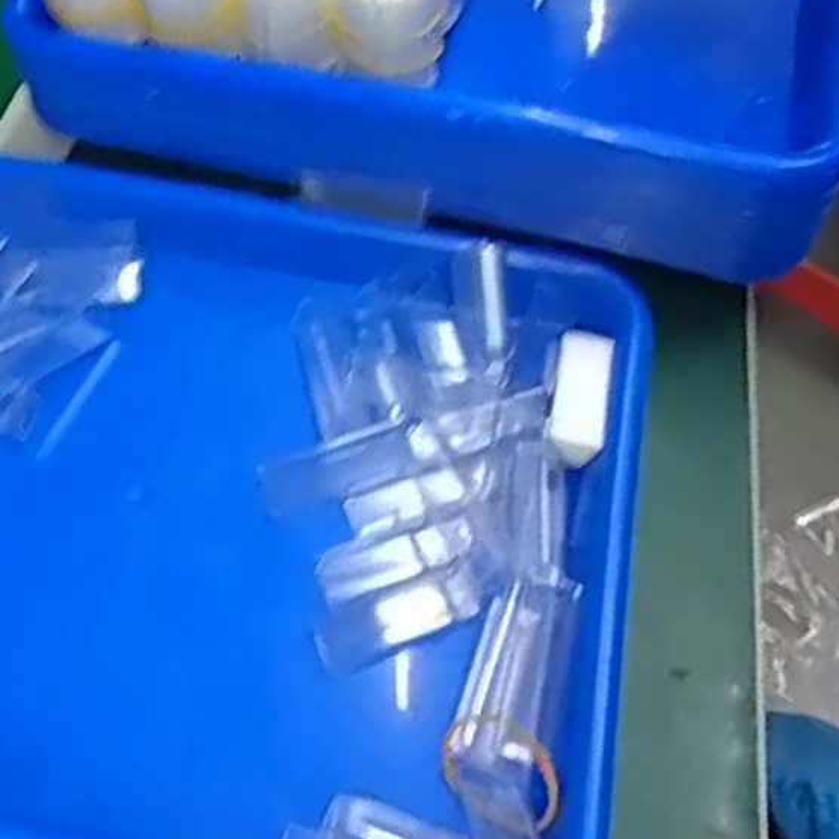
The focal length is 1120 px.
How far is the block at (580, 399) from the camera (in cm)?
40.3
